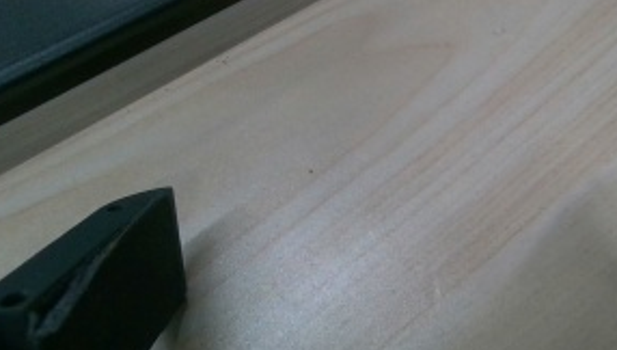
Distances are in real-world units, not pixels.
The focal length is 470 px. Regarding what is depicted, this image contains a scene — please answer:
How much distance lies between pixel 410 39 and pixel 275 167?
0.057 m

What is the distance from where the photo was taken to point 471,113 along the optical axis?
4.81 inches

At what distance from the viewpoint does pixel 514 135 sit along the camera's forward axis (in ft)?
0.387

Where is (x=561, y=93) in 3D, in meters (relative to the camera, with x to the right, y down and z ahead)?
(0.070, -0.022, 0.122)

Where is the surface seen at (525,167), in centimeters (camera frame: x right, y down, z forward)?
(5.5, -0.2, 11.4)

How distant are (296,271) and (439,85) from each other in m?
0.064

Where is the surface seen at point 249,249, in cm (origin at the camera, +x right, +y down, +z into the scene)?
(-1.4, 1.8, 11.4)

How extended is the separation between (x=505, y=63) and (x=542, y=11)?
2.5cm

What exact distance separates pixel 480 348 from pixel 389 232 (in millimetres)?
32

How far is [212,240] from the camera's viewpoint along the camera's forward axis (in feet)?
0.384

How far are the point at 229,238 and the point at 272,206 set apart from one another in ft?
0.042

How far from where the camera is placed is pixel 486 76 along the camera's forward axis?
12.8 cm

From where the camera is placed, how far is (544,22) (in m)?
0.134

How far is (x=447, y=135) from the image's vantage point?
4.73 inches

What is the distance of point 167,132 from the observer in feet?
0.447

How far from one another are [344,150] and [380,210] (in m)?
0.020

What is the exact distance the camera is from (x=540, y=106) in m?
0.121

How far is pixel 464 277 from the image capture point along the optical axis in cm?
10.4
